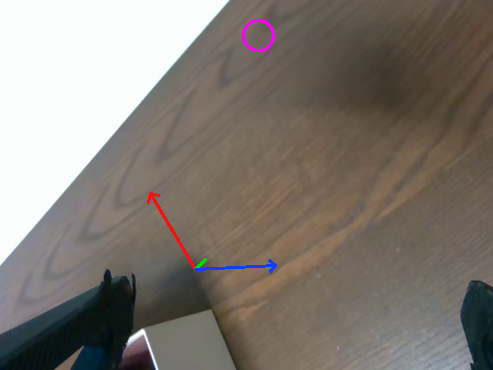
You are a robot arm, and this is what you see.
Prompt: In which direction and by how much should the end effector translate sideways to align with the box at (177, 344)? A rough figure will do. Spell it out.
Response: left eleven centimetres

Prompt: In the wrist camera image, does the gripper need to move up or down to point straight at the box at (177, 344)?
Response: down

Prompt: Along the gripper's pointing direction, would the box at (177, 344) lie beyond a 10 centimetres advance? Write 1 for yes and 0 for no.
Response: 1

